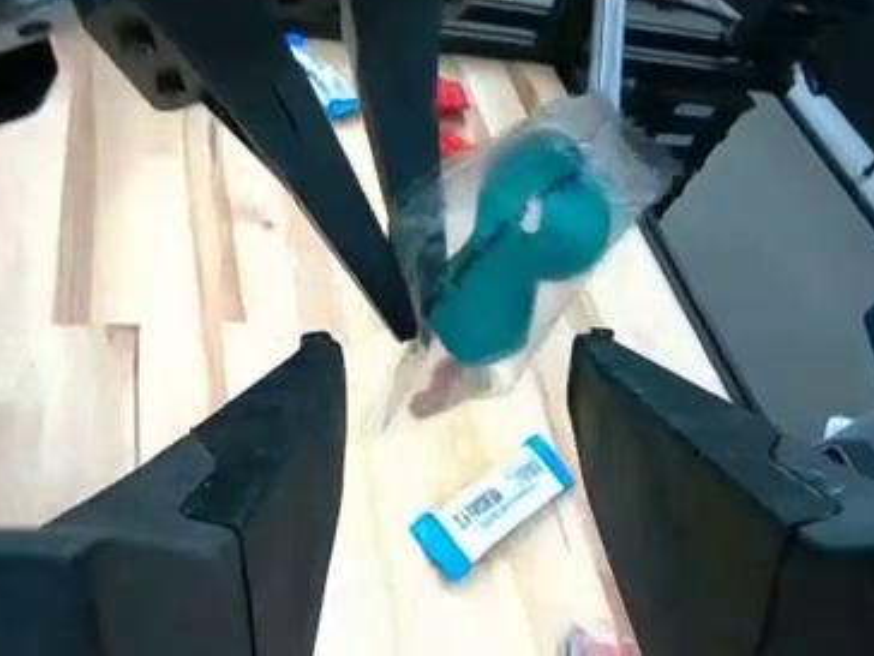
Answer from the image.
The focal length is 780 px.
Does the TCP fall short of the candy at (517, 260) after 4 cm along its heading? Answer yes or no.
no

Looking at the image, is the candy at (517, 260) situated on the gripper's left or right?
right

